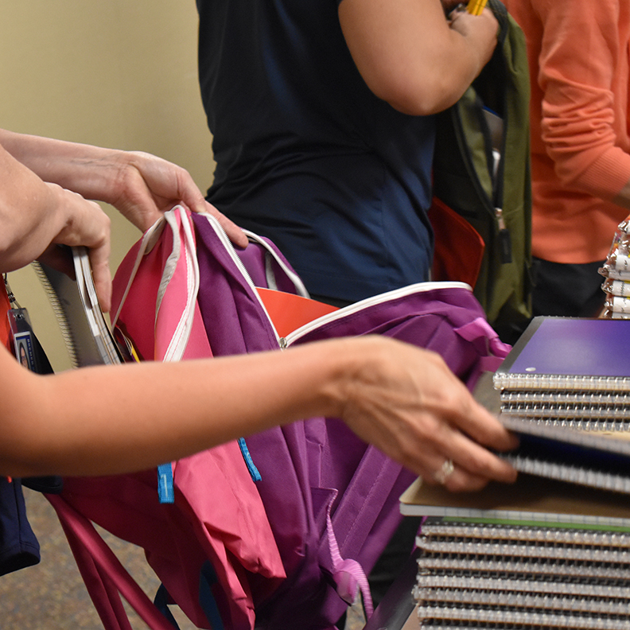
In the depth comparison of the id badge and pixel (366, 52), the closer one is the id badge.
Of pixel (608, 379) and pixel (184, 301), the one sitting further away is pixel (184, 301).
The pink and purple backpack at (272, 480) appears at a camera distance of 119.9 cm.
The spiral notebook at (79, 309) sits 120.8 cm from the camera.
